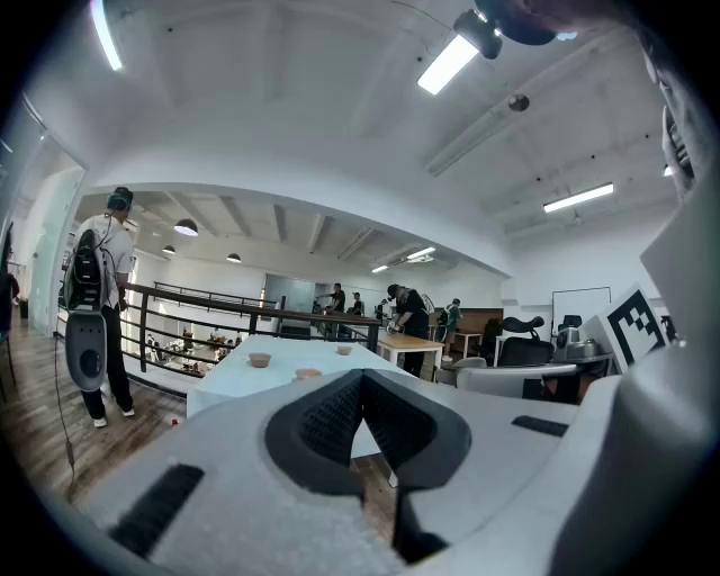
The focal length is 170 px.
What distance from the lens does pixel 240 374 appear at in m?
0.570

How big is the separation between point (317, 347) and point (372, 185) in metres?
1.941

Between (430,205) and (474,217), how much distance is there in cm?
119.1

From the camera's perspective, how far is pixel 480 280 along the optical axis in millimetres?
4100

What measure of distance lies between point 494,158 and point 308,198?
2885 mm

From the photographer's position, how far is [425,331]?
8.416 ft

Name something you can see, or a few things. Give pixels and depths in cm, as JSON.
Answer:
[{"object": "bowls", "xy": [260, 361], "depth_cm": 70.5}]

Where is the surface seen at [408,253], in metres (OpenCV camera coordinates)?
(1.581, -1.110, 5.353)

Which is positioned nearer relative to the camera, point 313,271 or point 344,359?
point 344,359

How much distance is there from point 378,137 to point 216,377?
3.086 m

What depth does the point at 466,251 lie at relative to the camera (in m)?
2.449

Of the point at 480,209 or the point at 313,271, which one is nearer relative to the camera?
the point at 480,209

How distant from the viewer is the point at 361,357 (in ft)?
3.800

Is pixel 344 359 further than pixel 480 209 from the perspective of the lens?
No

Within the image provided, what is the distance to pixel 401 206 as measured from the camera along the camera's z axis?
2052 millimetres

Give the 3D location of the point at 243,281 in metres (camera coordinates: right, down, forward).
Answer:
(-4.036, -0.209, 5.247)

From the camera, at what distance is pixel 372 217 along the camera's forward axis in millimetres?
1853

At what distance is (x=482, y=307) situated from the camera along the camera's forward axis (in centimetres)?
395.7
